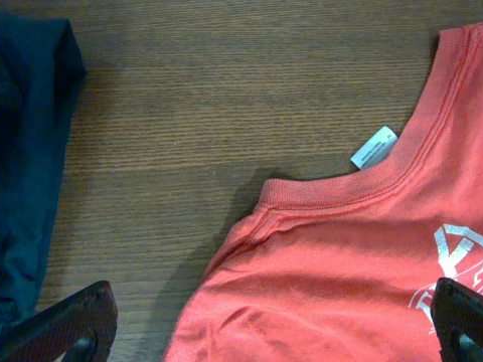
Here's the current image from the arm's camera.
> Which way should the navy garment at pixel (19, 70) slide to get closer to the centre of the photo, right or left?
right
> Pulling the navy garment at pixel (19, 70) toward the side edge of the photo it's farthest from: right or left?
right
